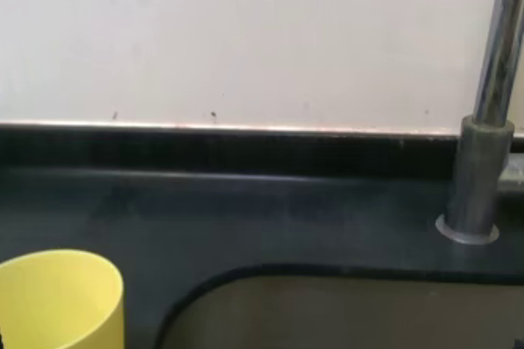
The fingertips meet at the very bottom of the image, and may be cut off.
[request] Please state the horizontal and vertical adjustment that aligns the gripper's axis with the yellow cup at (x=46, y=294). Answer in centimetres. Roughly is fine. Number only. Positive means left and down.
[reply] (+11, +10)
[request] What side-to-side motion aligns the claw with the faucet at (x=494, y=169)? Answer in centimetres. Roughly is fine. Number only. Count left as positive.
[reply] -17
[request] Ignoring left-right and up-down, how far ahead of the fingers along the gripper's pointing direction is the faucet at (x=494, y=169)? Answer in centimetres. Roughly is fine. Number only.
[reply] 27
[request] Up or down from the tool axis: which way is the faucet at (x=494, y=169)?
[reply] down
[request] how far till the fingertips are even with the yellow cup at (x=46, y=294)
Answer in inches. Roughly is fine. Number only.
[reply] 5
